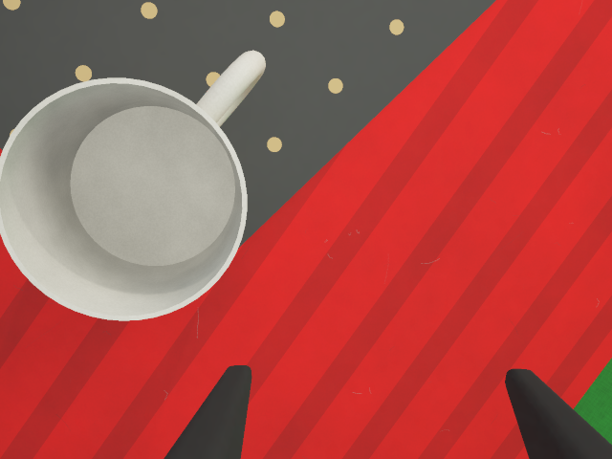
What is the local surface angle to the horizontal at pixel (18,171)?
Approx. 89°
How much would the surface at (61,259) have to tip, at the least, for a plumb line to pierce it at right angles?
Approx. 89°
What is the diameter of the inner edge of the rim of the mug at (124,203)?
Approx. 79 mm
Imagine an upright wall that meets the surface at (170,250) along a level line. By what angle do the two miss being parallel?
Approx. 90°
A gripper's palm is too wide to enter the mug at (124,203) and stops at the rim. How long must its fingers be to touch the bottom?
Approx. 74 mm
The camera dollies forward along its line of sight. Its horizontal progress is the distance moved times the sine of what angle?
Approx. 12°
